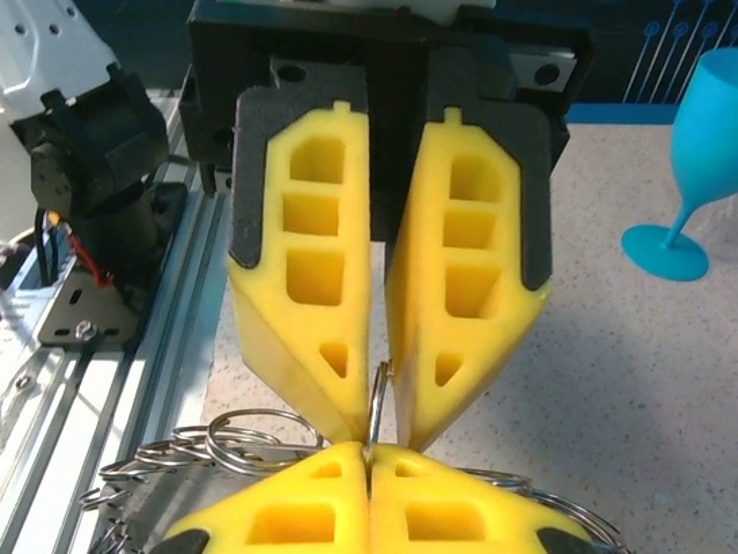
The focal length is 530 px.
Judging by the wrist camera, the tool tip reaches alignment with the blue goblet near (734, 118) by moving up.
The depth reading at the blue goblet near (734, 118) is 35 cm.
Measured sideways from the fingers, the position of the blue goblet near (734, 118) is 24 cm to the right.
